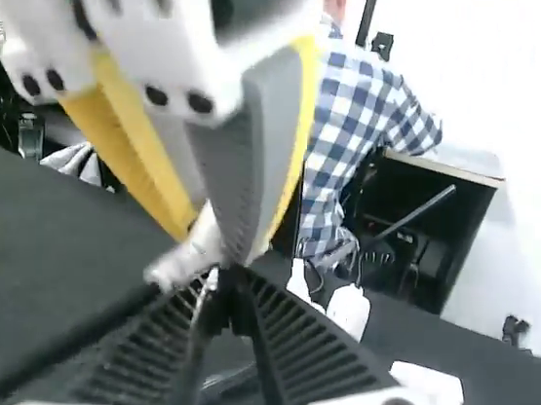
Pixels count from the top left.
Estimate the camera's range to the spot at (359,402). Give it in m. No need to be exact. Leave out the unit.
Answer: 0.08
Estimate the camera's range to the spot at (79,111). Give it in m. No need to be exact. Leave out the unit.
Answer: 0.12
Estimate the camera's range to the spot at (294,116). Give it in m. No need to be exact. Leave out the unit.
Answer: 0.10
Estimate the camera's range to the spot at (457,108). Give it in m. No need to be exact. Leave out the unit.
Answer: 1.21
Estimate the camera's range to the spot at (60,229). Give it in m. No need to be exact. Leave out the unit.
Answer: 0.47
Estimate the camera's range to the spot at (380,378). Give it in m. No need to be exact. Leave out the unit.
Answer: 0.09
